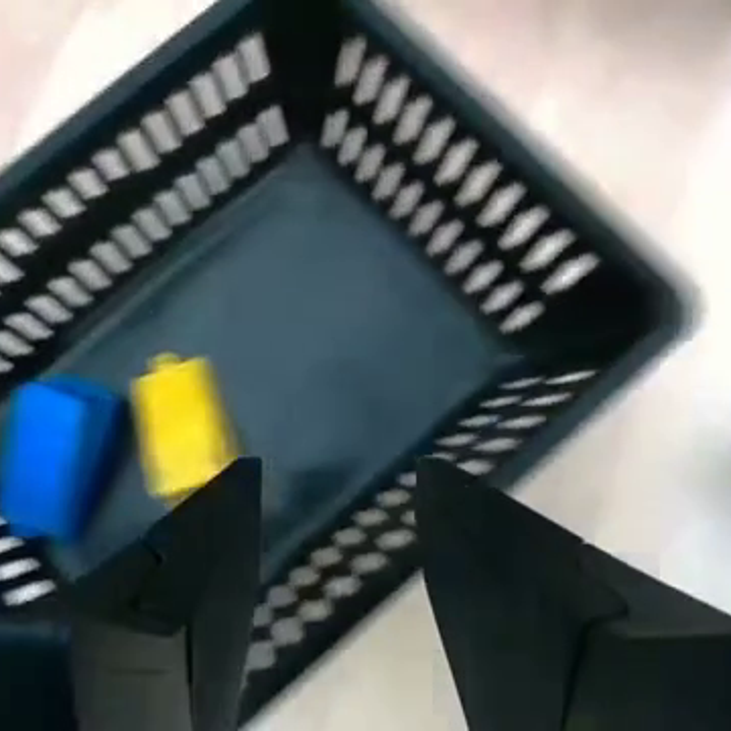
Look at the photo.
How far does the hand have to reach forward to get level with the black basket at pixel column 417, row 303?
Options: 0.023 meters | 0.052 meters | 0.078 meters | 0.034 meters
0.078 meters
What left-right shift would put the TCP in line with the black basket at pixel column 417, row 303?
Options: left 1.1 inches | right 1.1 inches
right 1.1 inches
